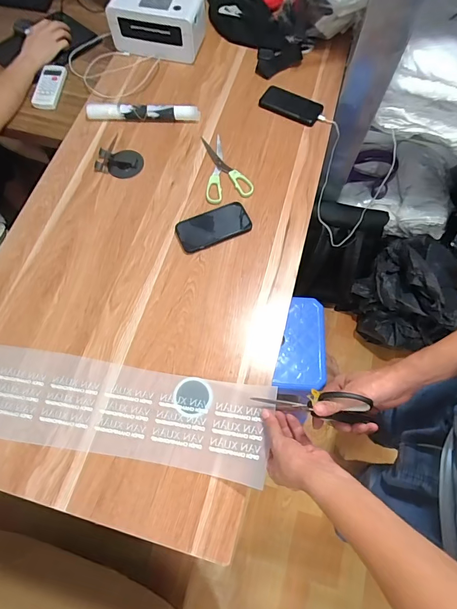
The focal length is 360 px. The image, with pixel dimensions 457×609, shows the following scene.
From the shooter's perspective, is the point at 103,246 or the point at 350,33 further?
the point at 350,33

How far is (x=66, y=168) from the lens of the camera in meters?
0.806

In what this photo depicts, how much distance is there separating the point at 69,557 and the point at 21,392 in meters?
0.658

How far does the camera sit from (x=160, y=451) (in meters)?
0.583

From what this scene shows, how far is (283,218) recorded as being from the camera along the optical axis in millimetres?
753

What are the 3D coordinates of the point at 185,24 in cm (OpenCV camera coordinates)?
(-10.3, -67.0, 85.5)

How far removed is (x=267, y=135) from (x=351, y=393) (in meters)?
0.635

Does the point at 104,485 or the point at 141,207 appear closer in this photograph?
the point at 104,485

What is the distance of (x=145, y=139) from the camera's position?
83.3 cm

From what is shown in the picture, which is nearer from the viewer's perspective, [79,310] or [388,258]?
[79,310]

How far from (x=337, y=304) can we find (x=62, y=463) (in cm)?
114.6

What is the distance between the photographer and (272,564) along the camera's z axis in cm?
113.0

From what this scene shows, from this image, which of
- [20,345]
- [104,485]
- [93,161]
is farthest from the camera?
[93,161]

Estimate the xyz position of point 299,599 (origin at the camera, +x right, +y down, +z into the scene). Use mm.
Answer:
(215, 903, 1093)

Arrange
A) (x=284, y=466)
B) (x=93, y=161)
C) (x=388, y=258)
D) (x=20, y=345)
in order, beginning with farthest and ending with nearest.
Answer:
(x=388, y=258), (x=93, y=161), (x=20, y=345), (x=284, y=466)

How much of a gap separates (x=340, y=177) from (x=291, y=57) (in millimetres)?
376

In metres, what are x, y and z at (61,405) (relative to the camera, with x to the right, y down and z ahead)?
(-0.288, 0.174, 0.616)

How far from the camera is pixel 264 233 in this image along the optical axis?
2.447 feet

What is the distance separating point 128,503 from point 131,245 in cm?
47.0

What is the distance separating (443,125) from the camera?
90.1 centimetres

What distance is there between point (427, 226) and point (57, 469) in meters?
1.322

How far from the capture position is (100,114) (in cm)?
85.4

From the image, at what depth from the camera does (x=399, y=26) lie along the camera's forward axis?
0.723 meters
